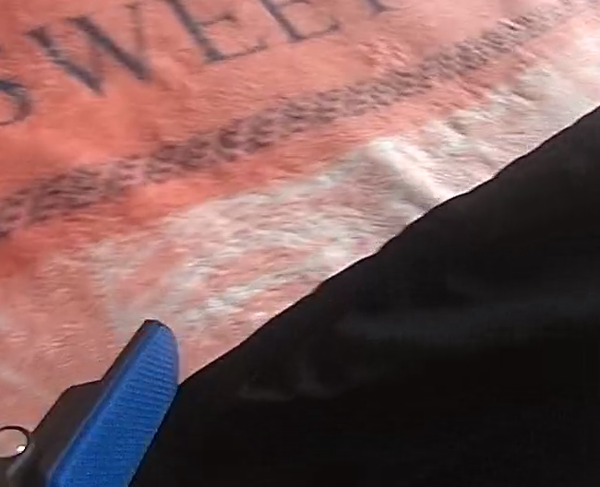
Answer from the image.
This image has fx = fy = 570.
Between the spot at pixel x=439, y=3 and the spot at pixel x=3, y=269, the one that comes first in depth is the spot at pixel x=3, y=269.
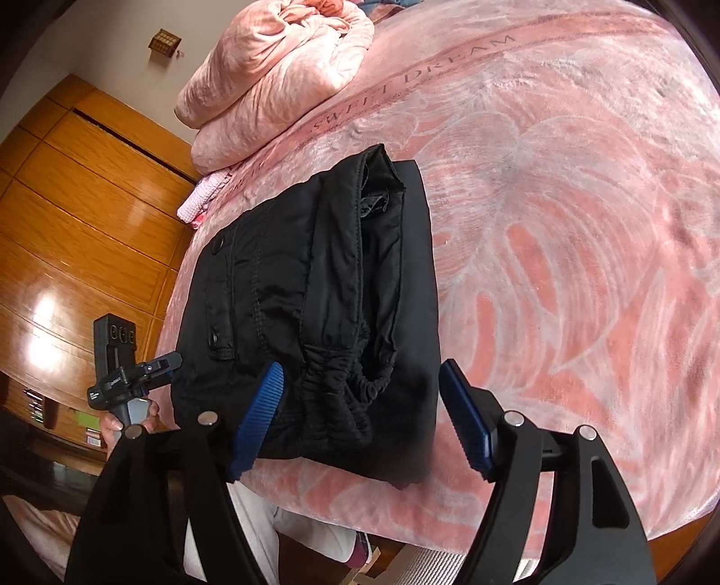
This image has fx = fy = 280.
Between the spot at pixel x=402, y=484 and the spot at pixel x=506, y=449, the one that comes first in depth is the spot at pixel x=506, y=449.
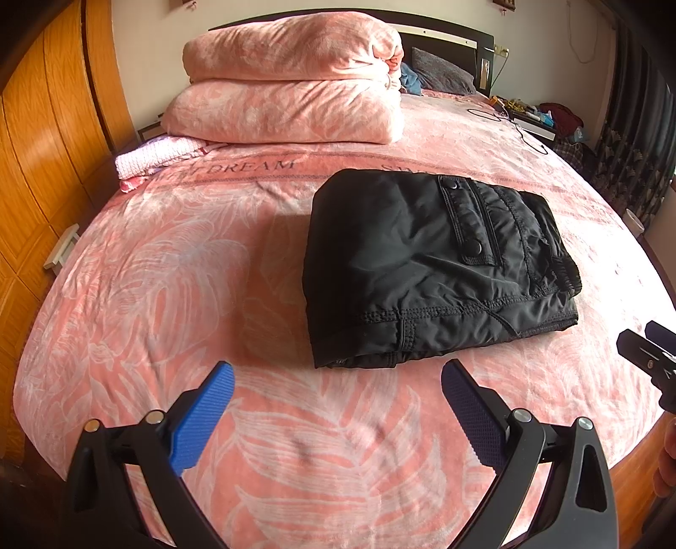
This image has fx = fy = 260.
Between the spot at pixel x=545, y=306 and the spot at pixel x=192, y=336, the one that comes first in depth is the spot at pixel x=545, y=306.
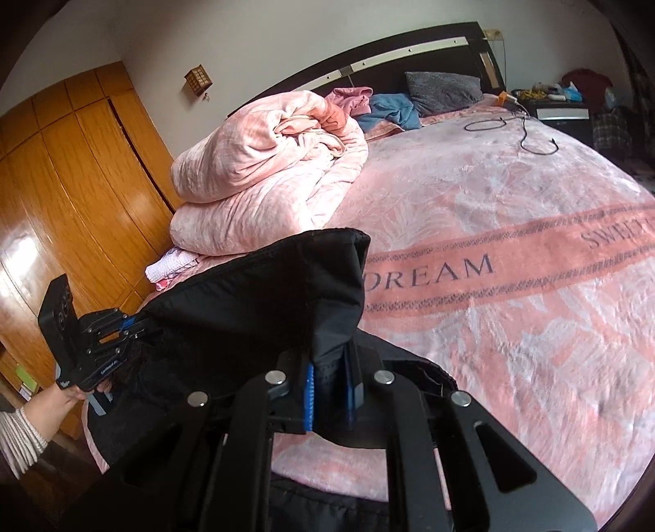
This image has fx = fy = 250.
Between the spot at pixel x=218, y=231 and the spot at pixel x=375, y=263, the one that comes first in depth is the spot at pixel x=375, y=263.
